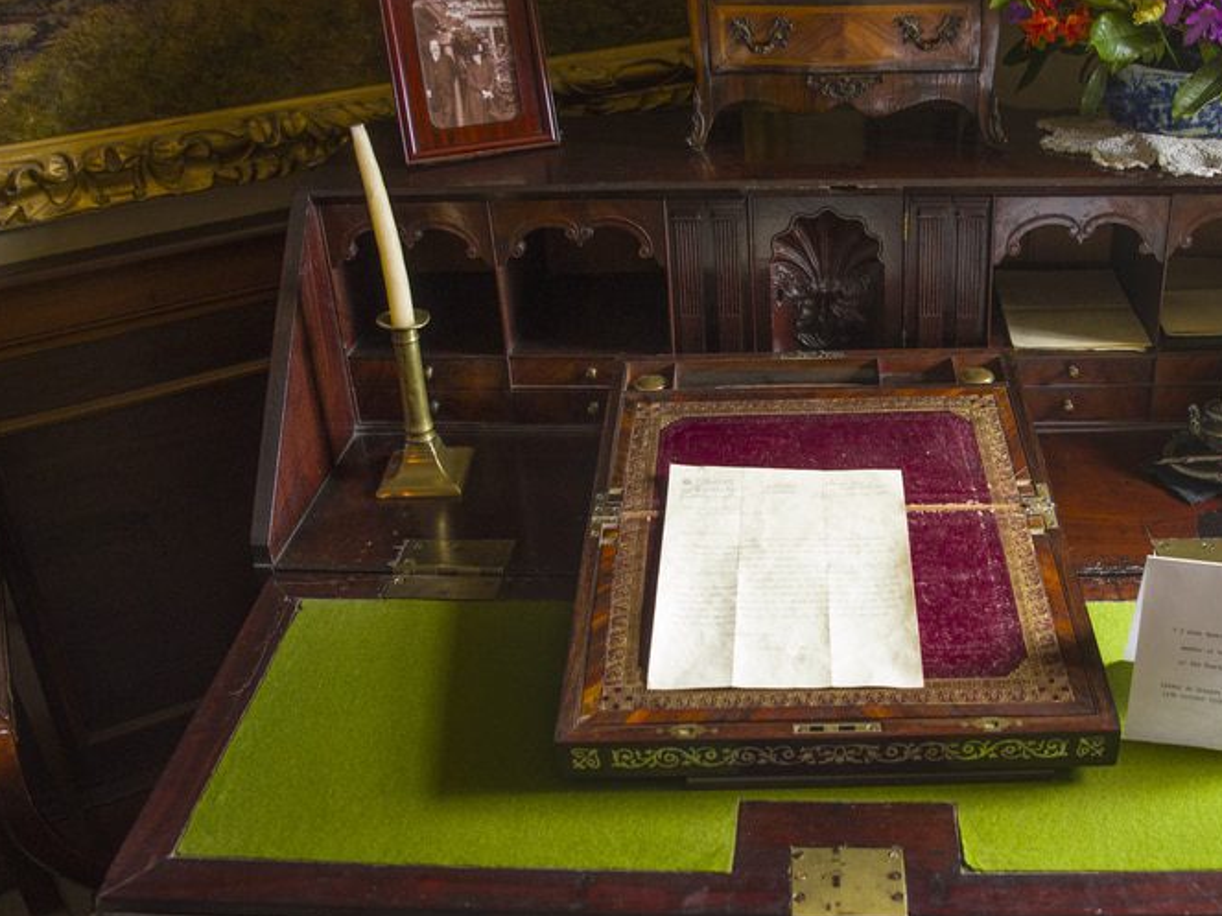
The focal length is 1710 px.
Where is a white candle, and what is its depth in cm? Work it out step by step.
Position in the image: (384, 231)
Opposite edges: (358, 126), (406, 325)
Size in the image = √((406 − 358)² + (325 − 126)²) = 205 px
Real size ≈ 16.5 cm
Depth = focal length × real size / size in the image = 1710 × 16.5 / 205 = 137.6 cm
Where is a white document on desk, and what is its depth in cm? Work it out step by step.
Position in the image: (784, 583)
Opposite edges: (658, 575), (909, 587)
Size in the image = √((909 − 658)² + (587 − 575)²) = 251 px
Real size ≈ 17.9 cm
Depth = focal length × real size / size in the image = 1710 × 17.9 / 251 = 121.9 cm
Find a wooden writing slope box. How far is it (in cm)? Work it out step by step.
Position in the image: (959, 583)
Opposite edges: (588, 544), (1086, 616)
Size in the image = √((1086 − 588)² + (616 − 544)²) = 503 px
Real size ≈ 35.8 cm
Depth = focal length × real size / size in the image = 1710 × 35.8 / 503 = 121.7 cm
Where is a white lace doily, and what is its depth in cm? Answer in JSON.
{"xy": [1206, 153], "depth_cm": 141.8}
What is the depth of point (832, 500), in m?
1.30
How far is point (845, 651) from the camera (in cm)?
117.2
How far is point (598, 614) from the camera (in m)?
1.20
